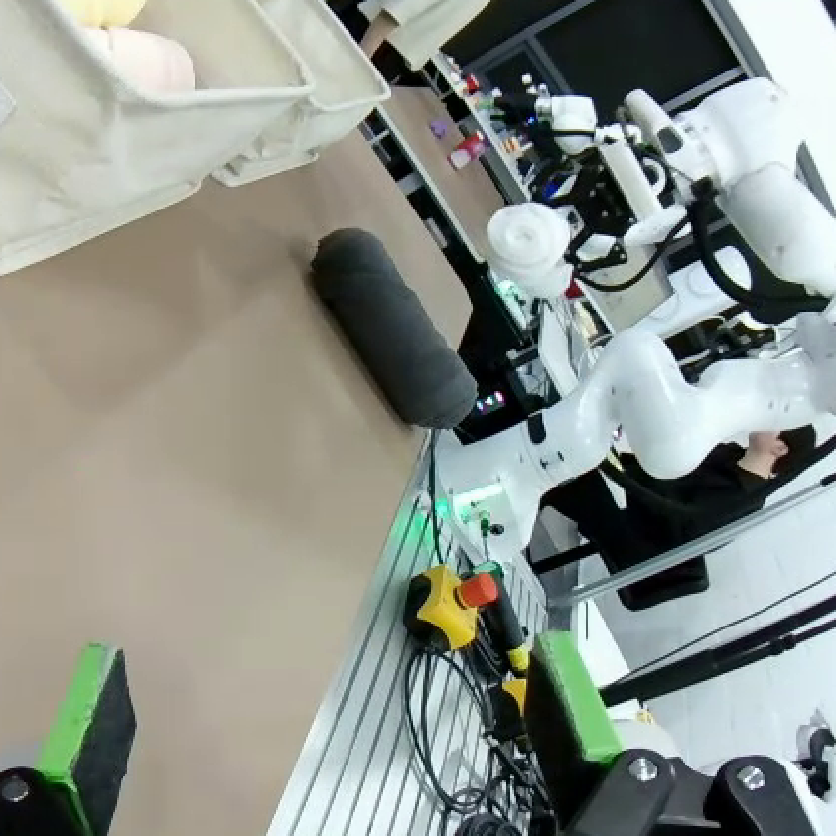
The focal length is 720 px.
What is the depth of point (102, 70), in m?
0.267
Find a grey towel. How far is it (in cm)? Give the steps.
Location: (419, 372)
Edge pixels: (327, 235), (454, 425)
Span in pixels = sqrt((454 - 327)**2 + (425 - 235)**2) = 229 px
Physical span ~ 21.6 cm
Depth = focal length * physical span / span in pixels = 720 * 21.6 / 229 = 67.9 cm
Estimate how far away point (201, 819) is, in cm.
31.1
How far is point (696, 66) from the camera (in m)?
3.498
